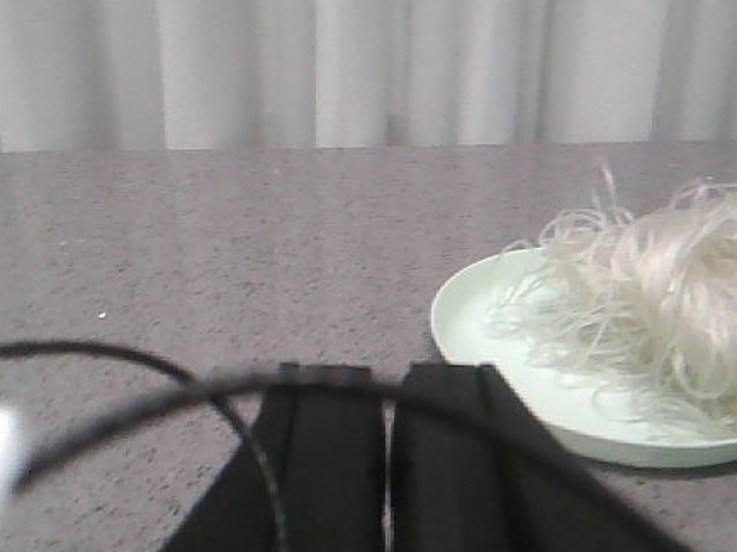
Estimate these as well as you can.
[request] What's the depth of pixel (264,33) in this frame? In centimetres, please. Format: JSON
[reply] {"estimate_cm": 71.6}
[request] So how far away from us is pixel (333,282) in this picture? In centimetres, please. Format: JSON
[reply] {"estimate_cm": 50.0}
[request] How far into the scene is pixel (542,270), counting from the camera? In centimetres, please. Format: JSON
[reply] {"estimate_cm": 48.8}
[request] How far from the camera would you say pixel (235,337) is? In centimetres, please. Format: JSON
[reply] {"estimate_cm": 44.4}
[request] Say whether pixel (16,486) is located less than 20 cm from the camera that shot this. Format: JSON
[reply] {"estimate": false}
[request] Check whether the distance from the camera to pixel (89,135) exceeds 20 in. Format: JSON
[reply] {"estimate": true}
